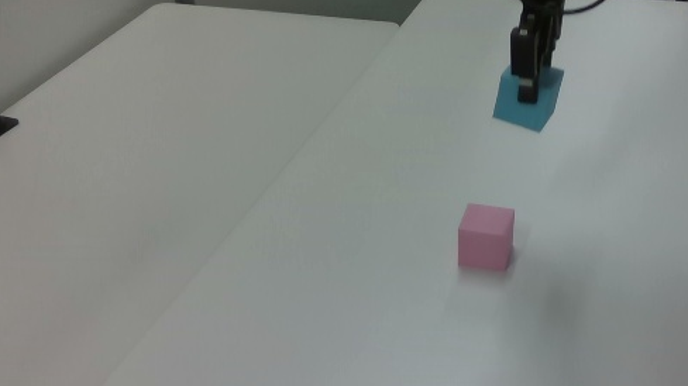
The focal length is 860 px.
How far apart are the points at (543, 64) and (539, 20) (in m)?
0.107
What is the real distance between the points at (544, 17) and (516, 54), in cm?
5.5
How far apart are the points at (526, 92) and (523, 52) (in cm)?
6.5
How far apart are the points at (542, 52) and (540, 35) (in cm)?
1.9
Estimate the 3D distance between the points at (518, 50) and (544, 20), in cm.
5.1
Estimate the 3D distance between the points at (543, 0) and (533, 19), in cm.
2.3
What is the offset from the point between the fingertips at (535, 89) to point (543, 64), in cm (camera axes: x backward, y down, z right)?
-0.7, -3.2, 1.2
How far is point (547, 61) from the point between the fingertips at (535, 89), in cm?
3.8
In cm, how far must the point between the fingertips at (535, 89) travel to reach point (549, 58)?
4.1
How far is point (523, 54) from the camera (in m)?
0.944
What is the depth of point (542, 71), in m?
1.049
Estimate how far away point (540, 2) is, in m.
0.932
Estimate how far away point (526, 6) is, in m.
0.940
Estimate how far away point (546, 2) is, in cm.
93.2
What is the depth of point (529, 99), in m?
1.000
